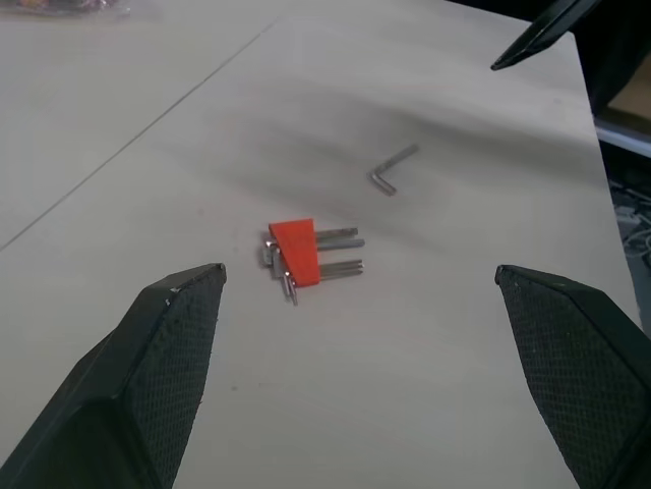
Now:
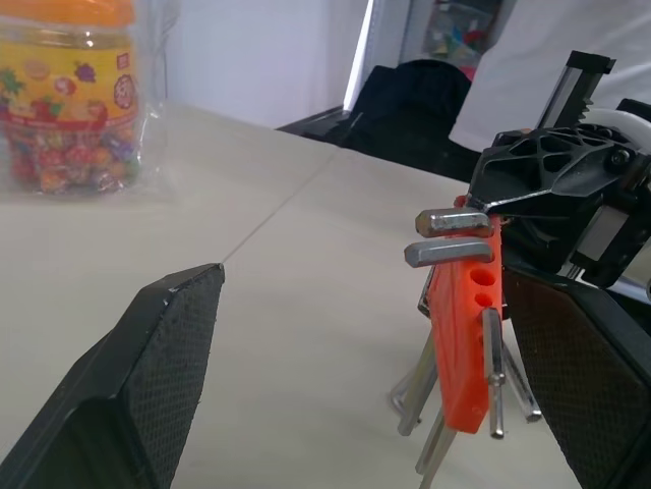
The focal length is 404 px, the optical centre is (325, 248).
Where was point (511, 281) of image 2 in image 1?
on the gripper
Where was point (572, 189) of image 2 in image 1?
moved
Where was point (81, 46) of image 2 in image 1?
out of view
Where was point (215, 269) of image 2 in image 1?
on the gripper
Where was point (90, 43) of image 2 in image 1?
out of view
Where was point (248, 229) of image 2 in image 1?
[237, 46]
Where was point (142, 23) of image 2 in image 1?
out of view
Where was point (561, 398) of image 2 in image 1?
on the gripper
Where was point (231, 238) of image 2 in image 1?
[220, 53]
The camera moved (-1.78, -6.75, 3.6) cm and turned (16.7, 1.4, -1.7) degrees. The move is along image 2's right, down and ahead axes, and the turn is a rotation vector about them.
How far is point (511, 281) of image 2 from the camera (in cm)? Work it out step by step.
Match in image 1: it moves with the camera, so can't triangulate
Depth by eye ≈ 9.3 cm
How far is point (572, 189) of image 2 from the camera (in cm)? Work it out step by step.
Match in image 1: it moved, so can't triangulate
Depth by eye ≈ 9.8 cm
